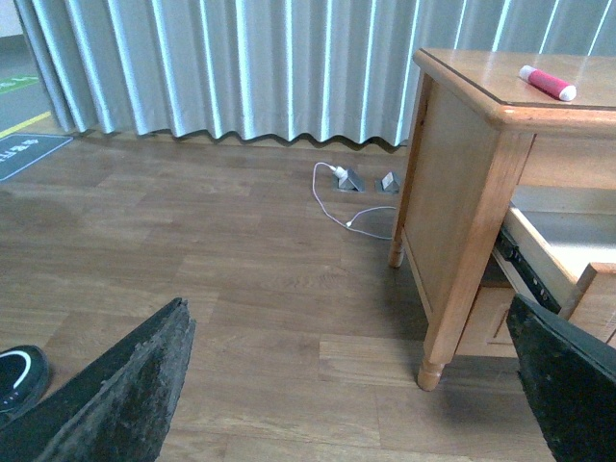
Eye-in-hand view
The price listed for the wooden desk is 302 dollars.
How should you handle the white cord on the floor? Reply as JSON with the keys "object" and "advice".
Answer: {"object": "white cord", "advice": "Lift it gently without yanking, and avoid snagging it on the desk."}
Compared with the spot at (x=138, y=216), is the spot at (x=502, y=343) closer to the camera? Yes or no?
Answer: Yes
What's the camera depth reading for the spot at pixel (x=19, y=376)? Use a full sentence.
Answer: Measured from the camera, the spot at pixel (x=19, y=376) is 62.1 centimeters away.
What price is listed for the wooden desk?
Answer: The wooden desk is listed at 302 dollars.
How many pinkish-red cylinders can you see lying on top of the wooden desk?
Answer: There is one pinkish-red cylinder on top of the desk.
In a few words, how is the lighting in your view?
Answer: Bright and fairly even.
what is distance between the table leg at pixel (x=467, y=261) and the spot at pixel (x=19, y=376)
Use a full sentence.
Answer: The segment joining the table leg at pixel (x=467, y=261) and the spot at pixel (x=19, y=376) has a length of 71.9 centimeters.
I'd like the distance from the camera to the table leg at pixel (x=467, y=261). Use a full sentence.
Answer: The camera is separated from the table leg at pixel (x=467, y=261) by 50.9 centimeters.
